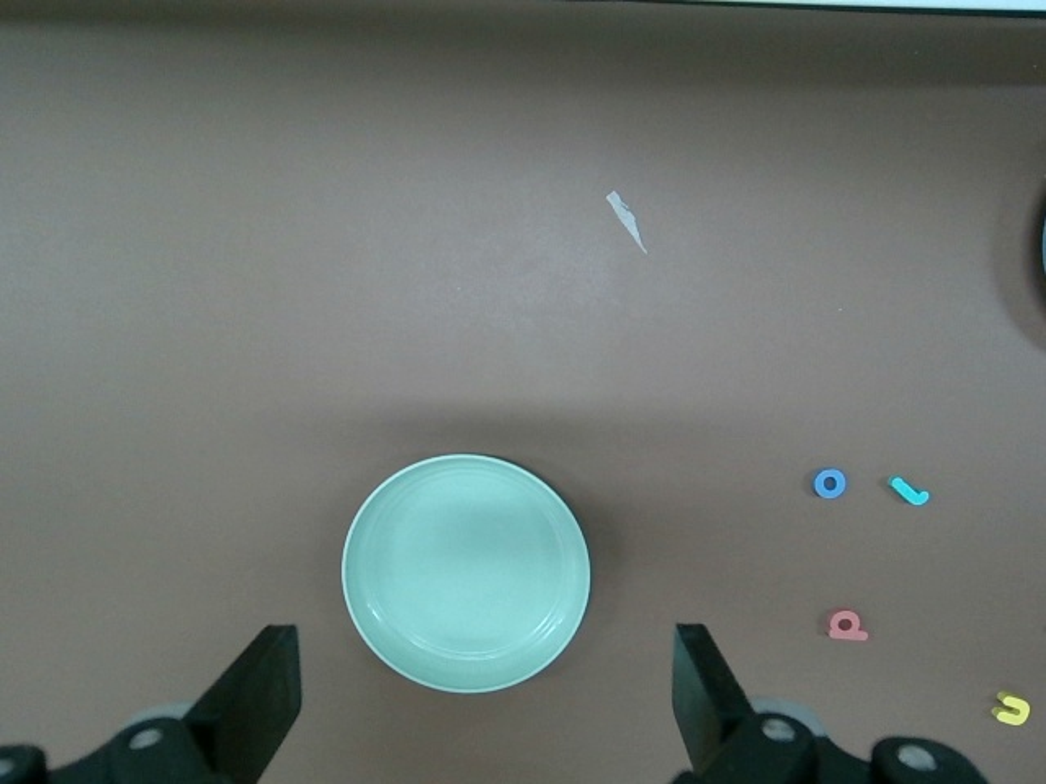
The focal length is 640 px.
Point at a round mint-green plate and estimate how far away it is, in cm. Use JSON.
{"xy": [466, 556], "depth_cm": 52.2}
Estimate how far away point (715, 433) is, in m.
0.51
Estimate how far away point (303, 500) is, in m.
0.53
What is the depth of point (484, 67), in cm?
48.5
